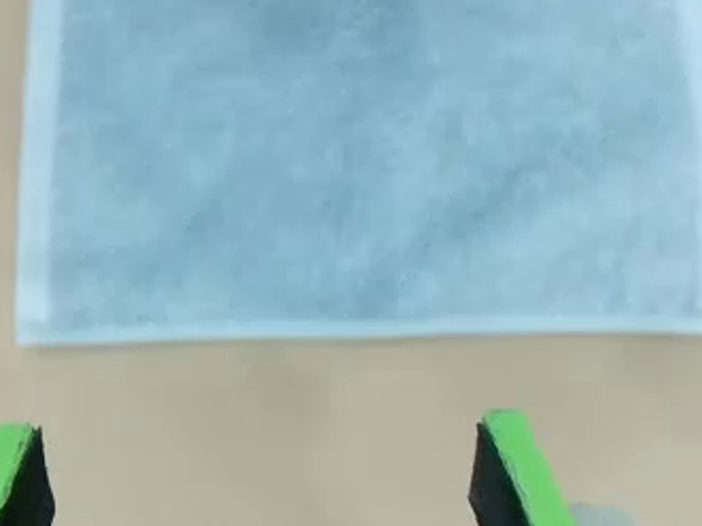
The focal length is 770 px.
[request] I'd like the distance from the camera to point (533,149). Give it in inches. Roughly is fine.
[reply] ~13 in
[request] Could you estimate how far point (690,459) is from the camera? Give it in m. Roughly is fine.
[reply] ~0.32 m
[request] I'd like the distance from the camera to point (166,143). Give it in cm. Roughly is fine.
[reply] ~37 cm
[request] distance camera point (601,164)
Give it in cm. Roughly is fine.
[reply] ~34 cm
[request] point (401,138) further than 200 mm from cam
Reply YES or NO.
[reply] YES
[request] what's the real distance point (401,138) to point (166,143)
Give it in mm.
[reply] ~114 mm
